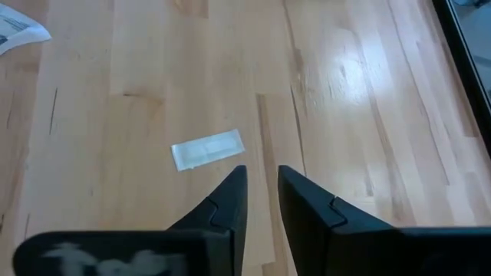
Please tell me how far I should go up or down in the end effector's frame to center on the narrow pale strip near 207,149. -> It's 2.9 cm down.
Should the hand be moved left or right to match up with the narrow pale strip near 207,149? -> Left, judging by the image.
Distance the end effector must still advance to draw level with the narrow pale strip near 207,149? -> That'd be 10.2 cm.
